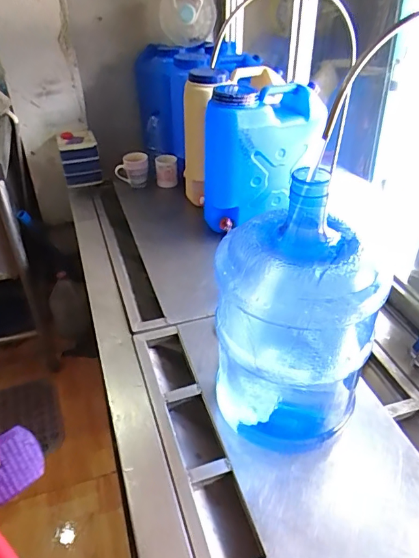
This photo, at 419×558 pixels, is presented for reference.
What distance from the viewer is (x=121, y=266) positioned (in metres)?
1.252

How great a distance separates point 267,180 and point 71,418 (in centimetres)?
102.5

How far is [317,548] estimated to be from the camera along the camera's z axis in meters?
0.667

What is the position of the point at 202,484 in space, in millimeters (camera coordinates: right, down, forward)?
(-12, 353, 763)

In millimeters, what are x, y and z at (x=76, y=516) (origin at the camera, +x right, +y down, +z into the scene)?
(-394, 704, 1316)

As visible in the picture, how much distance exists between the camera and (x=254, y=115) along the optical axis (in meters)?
1.126

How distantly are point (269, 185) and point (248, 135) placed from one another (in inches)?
5.97

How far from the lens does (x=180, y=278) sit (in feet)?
4.000

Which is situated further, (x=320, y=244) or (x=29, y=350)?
(x=29, y=350)

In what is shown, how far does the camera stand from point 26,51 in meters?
1.432

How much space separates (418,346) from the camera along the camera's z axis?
0.881m

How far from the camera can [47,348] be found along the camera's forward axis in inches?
69.59

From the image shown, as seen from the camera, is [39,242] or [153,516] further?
[39,242]

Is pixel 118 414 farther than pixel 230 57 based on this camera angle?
No

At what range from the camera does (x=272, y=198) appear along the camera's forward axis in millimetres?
1247

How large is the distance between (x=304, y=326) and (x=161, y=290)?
0.657 metres

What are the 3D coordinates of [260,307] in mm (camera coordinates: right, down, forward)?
(67, 37, 586)

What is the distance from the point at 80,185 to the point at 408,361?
120.3 cm

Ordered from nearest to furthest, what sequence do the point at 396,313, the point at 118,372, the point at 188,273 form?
the point at 118,372
the point at 396,313
the point at 188,273

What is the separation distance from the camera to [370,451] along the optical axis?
80.1cm

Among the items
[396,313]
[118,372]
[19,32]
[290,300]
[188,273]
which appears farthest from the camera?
[19,32]

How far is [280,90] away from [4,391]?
4.416ft

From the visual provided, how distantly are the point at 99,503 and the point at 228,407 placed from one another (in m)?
0.788
